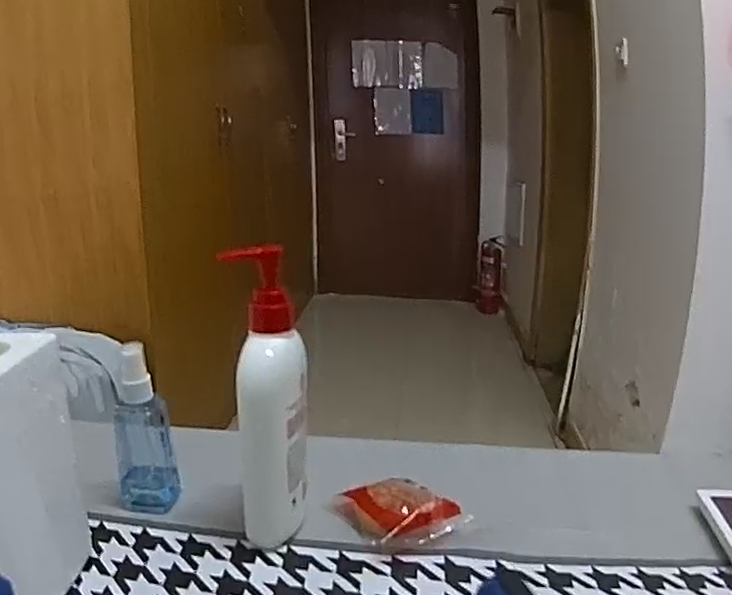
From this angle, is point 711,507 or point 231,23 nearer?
point 711,507

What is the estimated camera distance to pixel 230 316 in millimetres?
2074

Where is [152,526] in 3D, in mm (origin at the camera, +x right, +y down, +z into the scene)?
(-147, 158, 388)

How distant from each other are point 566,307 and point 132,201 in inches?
77.49

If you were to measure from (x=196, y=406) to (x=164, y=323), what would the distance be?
353 mm

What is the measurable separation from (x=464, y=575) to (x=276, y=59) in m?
2.714

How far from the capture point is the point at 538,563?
36.7 centimetres

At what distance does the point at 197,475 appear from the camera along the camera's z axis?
458mm

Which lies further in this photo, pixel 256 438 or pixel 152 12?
pixel 152 12

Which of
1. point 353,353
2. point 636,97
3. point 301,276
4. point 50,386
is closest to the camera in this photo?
point 50,386

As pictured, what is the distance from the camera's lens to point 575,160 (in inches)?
98.68

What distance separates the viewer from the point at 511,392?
2.481 m

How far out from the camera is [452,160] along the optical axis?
3611 mm

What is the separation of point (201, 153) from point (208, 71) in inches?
10.90

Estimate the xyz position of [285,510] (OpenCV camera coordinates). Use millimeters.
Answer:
(-49, 134, 370)

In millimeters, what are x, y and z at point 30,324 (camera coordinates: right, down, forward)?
(-859, 48, 1422)

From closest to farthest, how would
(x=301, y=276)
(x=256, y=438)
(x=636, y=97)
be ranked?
(x=256, y=438) → (x=636, y=97) → (x=301, y=276)

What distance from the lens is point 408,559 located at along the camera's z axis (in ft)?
1.207

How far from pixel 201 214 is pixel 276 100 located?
1.195 metres

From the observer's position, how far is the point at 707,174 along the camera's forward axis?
43.79 inches

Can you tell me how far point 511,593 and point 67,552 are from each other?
1.034ft

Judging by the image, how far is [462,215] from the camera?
3.683m

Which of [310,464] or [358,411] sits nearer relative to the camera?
[310,464]
